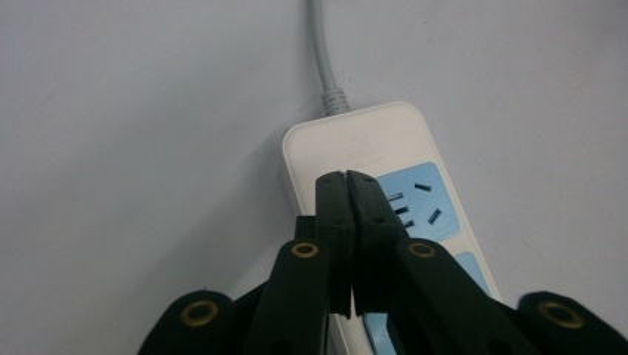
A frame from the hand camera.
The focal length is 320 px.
Taking depth into account, point (x=91, y=188) and point (x=28, y=141) are 0.038 meters apart.
Taking depth into account, point (x=28, y=17) and point (x=530, y=42) are 0.297 meters apart.
Taking depth into account, point (x=317, y=55) and point (x=606, y=49) are 0.205 meters apart.
